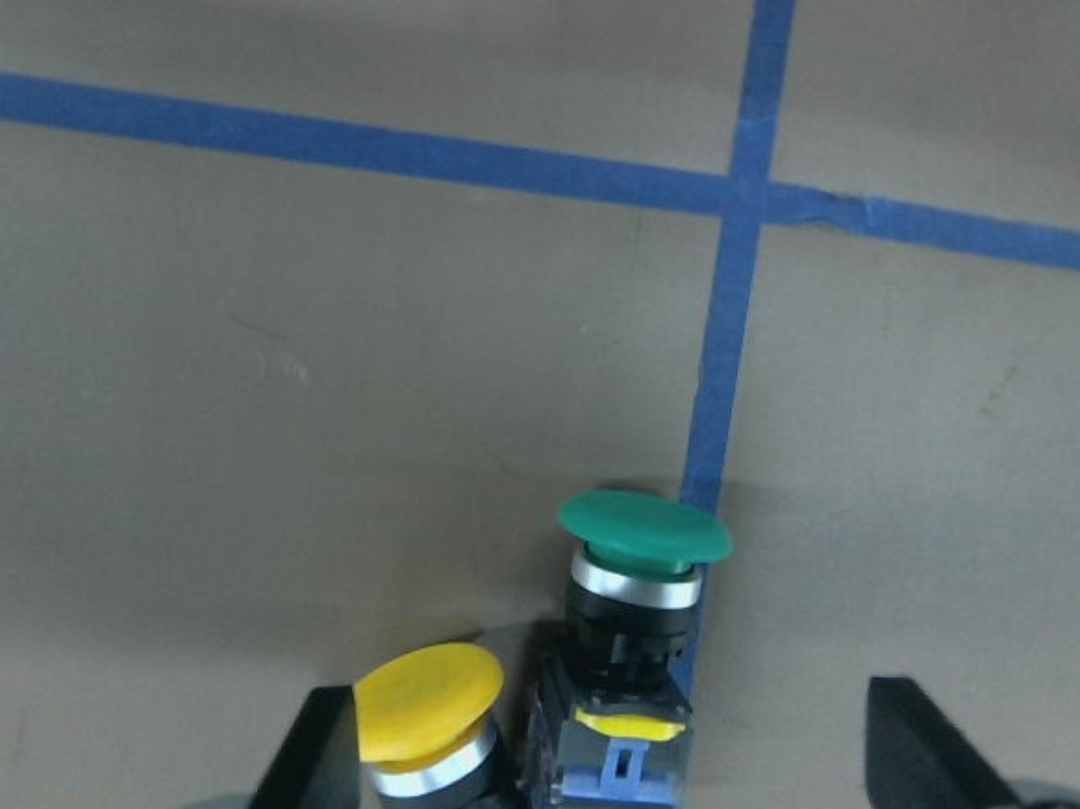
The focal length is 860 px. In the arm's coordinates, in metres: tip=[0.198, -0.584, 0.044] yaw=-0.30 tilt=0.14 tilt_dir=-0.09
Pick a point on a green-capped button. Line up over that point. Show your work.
Green-capped button: pixel (641, 535)
Where the gripper would land: (584, 659)
Offset right in the image ~ 0.012 m
Offset up in the image ~ 0.027 m
Image right, in the arm's axes = (cos(yaw), sin(yaw)) = (cos(-0.30), sin(-0.30)) = (0.955, -0.296)
Image up, in the arm's axes = (-sin(yaw), cos(yaw)) = (0.296, 0.955)
Move = offset right * image right + offset up * image up = 0.012 * (0.955, -0.296) + 0.027 * (0.296, 0.955) = (0.019, 0.022) m
Goal = tip + move = (0.198, -0.584) + (0.019, 0.022) = (0.217, -0.562) m
Length of the move = sqrt(0.019**2 + 0.022**2) = 0.029 m
Lined up to begin with (within 0.02 m)? 0.029 >= 0.02, so no
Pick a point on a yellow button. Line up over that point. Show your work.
Yellow button: pixel (428, 696)
Where the gripper would land: (584, 659)
Offset right in the image ~ -0.033 m
Offset up in the image ~ -0.007 m
Image right, in the arm's axes = (cos(yaw), sin(yaw)) = (cos(-0.30), sin(-0.30)) = (0.955, -0.296)
Image up, in the arm's axes = (-sin(yaw), cos(yaw)) = (0.296, 0.955)
Move = offset right * image right + offset up * image up = -0.033 * (0.955, -0.296) + (-0.007) * (0.296, 0.955) = (-0.034, 0.003) m
Goal = tip + move = (0.198, -0.584) + (-0.034, 0.003) = (0.164, -0.581) m
Length of the move = sqrt((-0.034)**2 + 0.003**2) = 0.034 m
Lined up to begin with (within 0.02 m)? 0.034 >= 0.02, so no
